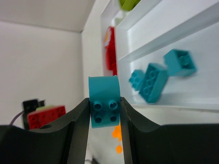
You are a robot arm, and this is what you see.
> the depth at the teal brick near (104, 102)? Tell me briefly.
About 5.3 inches from the camera.
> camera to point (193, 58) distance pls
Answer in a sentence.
It's about 7.1 inches away.
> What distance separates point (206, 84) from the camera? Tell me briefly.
About 6.5 inches from the camera.
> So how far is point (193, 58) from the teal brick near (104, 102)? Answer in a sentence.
I'd say 5.4 inches.
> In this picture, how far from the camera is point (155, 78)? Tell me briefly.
Roughly 8.6 inches.
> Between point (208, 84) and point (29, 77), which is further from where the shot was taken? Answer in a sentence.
I think point (29, 77).
